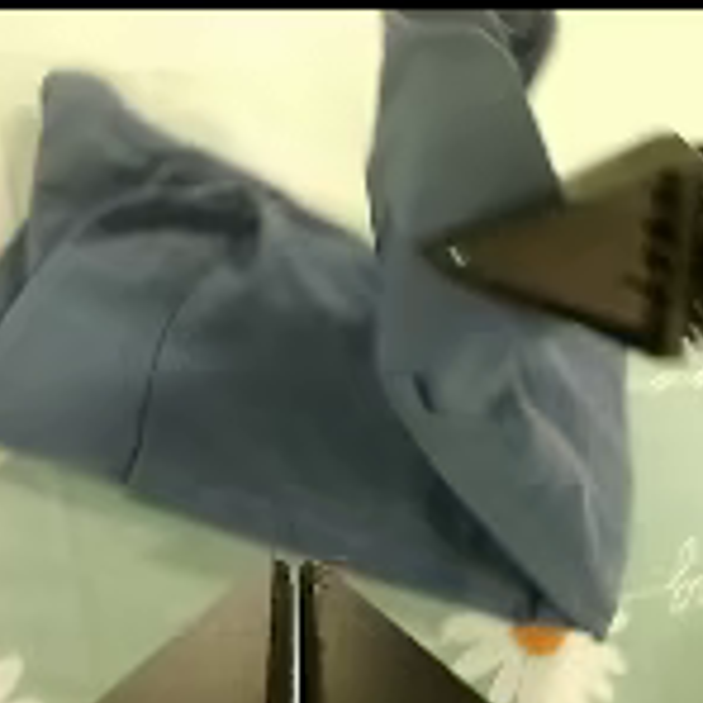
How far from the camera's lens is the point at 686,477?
2.109 feet

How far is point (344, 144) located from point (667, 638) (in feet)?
1.015

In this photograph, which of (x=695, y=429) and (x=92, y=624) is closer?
(x=92, y=624)

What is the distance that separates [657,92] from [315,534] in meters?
0.364

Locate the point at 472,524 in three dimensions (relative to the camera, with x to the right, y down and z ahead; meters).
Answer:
(0.058, 0.083, 0.547)

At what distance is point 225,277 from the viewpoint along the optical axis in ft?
1.684

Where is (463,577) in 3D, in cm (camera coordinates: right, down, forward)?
(5.3, 10.7, 53.9)

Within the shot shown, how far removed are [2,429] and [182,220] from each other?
4.98 inches

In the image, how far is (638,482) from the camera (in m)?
0.622

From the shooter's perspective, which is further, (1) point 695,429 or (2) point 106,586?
(1) point 695,429

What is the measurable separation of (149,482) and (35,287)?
9.3 cm

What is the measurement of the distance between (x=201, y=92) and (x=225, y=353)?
12.3cm

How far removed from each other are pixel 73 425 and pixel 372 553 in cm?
15.1

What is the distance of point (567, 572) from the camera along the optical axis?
55.3 cm

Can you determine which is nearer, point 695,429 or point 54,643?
point 54,643

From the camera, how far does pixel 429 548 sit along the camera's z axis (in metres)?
0.536

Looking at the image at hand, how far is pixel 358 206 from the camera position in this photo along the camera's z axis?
56.1 cm

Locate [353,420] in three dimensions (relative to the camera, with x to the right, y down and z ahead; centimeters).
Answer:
(0.1, 3.2, 53.2)

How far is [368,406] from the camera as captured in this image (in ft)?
1.765

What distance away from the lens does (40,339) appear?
0.460 m

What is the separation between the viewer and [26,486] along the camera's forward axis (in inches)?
17.42
